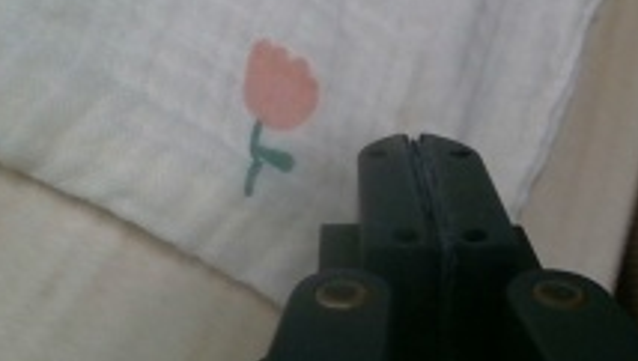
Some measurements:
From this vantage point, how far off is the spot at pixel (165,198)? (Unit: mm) 112mm.
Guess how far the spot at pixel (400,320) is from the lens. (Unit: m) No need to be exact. 0.08m.
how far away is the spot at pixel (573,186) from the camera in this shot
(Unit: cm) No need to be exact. 13cm.
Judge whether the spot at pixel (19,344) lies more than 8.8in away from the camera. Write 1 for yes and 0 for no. 0
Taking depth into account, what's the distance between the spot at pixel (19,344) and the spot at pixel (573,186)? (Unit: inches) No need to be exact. 4in.
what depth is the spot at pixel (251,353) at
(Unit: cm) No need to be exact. 11cm.
